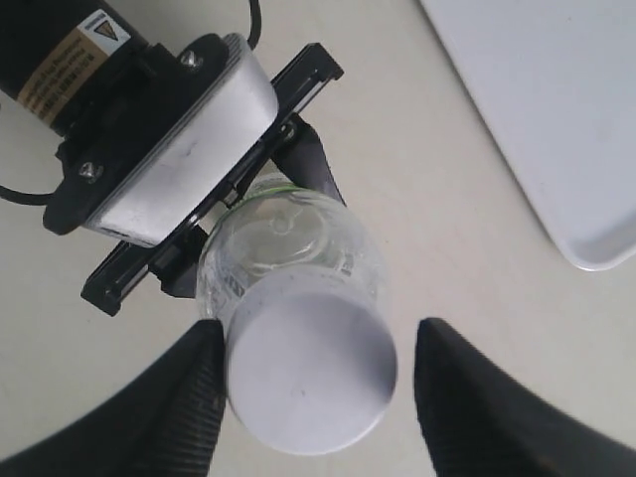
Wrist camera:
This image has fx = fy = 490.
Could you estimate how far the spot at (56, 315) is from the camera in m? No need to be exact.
around 0.30 m
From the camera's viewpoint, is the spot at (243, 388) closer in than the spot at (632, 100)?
yes
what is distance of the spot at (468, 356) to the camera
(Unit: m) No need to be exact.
around 0.10 m
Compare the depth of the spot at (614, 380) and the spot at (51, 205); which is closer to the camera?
the spot at (51, 205)
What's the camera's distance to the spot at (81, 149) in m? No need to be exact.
around 0.19 m
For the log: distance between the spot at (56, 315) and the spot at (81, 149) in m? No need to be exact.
around 0.16 m
